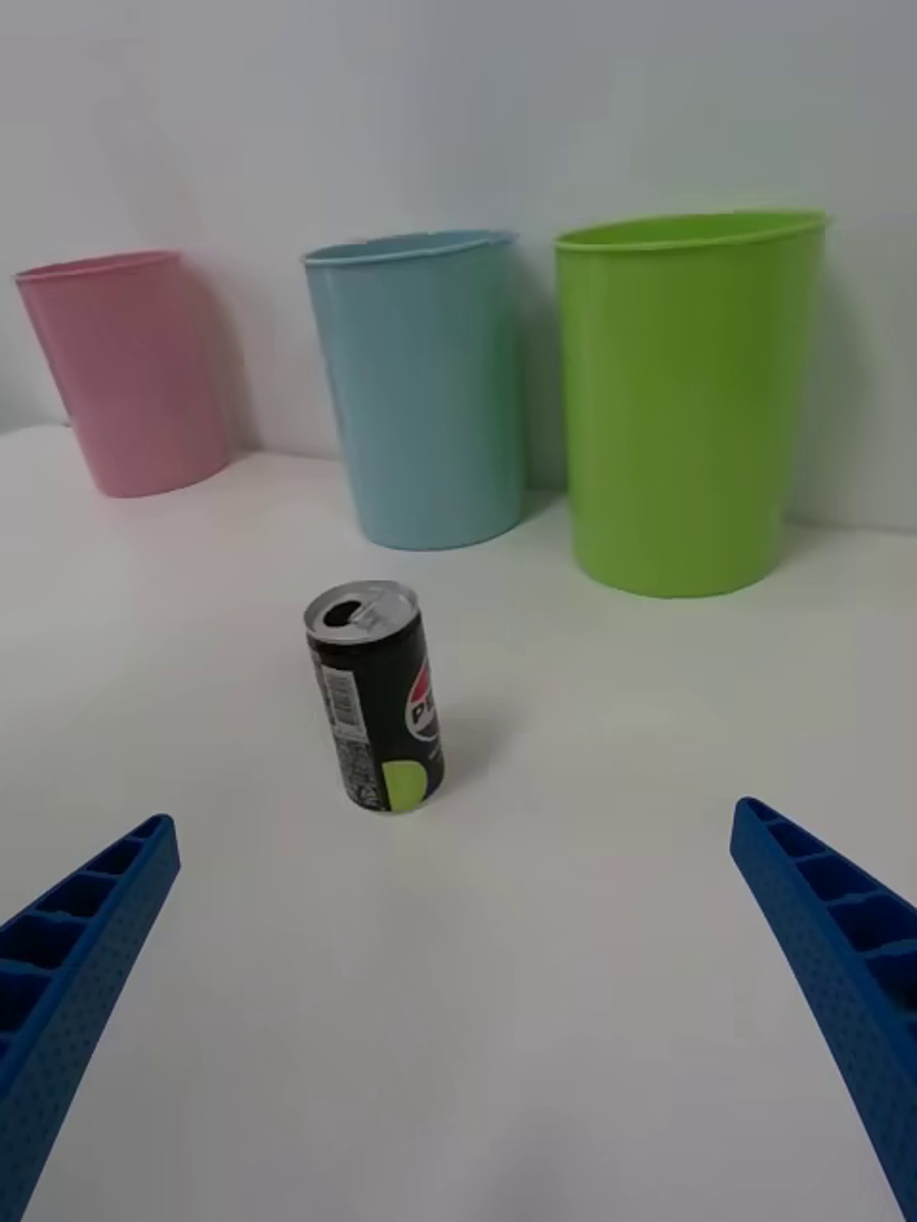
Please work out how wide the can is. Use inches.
1.9 in
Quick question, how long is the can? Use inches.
4.4 in
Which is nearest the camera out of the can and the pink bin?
the can
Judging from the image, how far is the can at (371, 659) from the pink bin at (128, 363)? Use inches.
22.4 in
